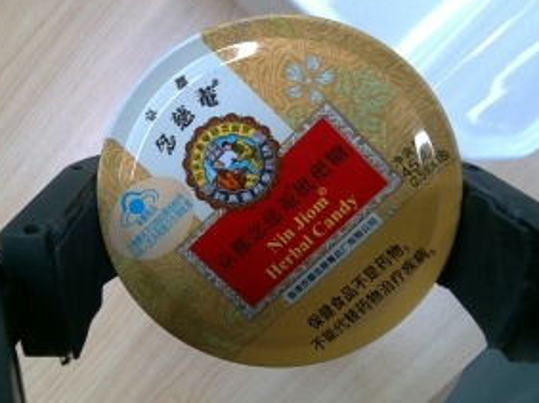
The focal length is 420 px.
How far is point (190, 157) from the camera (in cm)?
7.4
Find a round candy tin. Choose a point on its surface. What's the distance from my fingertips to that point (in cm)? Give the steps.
Where the fingertips would meet: at (263, 197), depth ≈ 11.2 cm
Round candy tin: at (280, 172), depth ≈ 7.4 cm
Ahead = object depth - fingertip depth = 7.4 - 11.2 = -3.8 cm
Right of the fingertips ≈ -0.1 cm
Down from the fingertips ≈ -0.7 cm
Straight-line distance = √(ahead² + right² + down²) = √((-3.8)² + (-0.1)² + (-0.7)²) = 3.9 cm
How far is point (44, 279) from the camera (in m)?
0.067
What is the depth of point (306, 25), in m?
0.070
